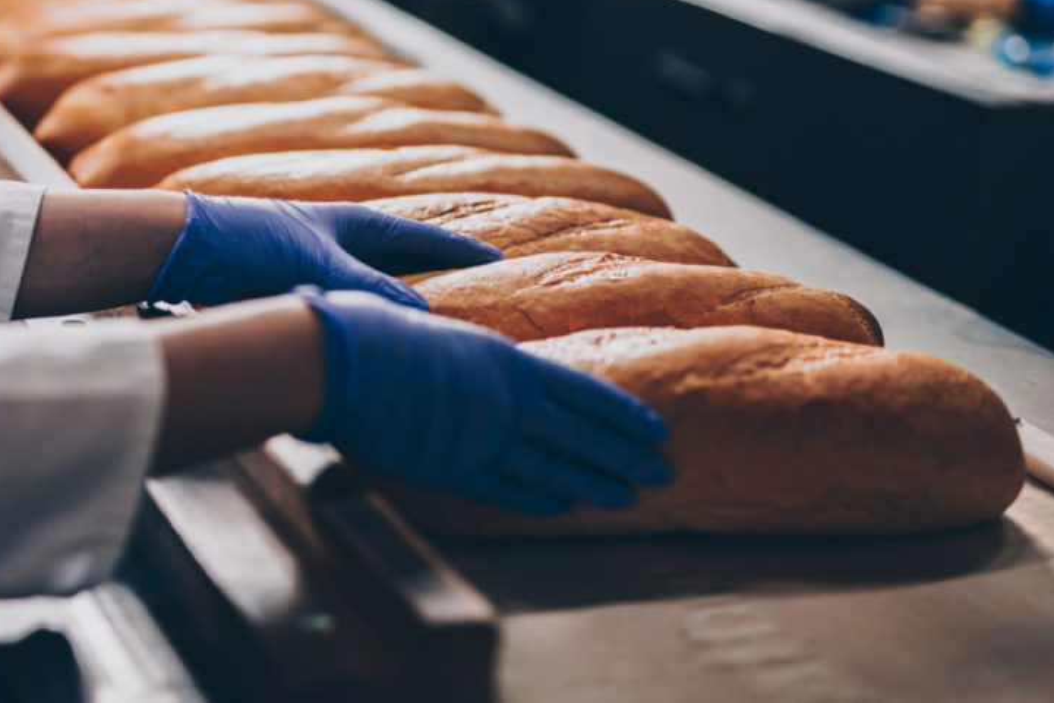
the golden brown bread loaf at <779, 441> width across: 98 mm
the blue latex glove at <477, 413> depth: 929 mm
